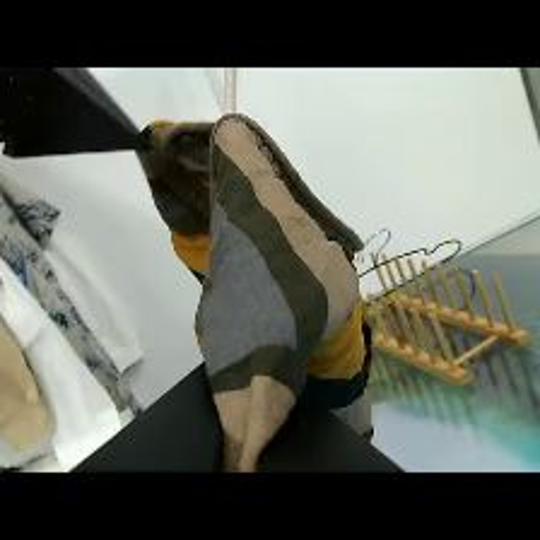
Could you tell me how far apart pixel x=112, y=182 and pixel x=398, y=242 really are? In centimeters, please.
69.4 centimeters
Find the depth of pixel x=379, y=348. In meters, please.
0.916 meters
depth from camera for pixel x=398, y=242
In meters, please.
1.237 meters
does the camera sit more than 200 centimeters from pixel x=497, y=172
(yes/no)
no
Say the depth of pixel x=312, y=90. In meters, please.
1.136 meters
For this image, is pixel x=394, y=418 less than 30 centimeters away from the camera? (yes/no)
no
